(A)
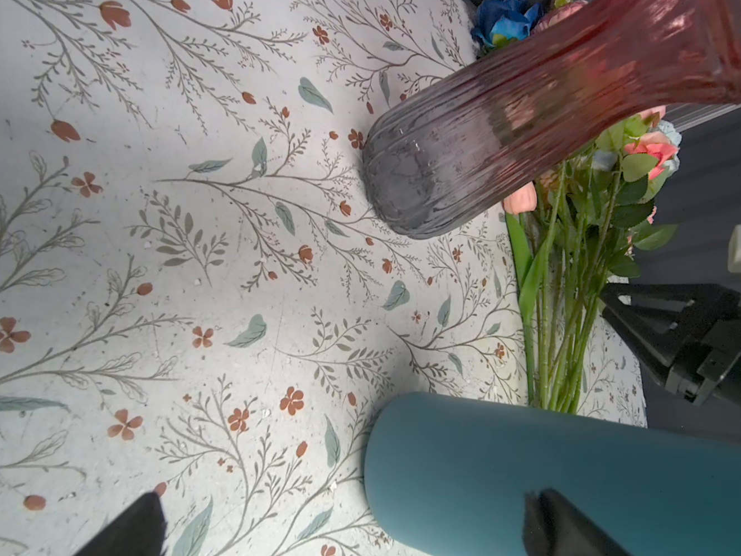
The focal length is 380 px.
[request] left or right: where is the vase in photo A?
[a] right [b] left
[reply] [a] right
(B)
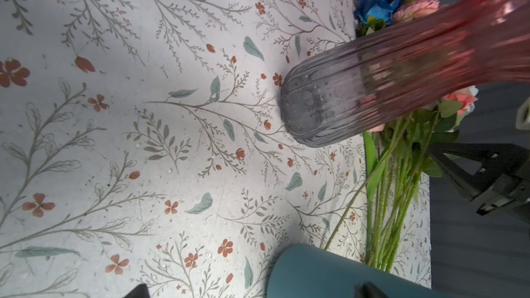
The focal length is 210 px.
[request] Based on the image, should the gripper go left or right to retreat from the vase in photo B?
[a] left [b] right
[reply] [a] left
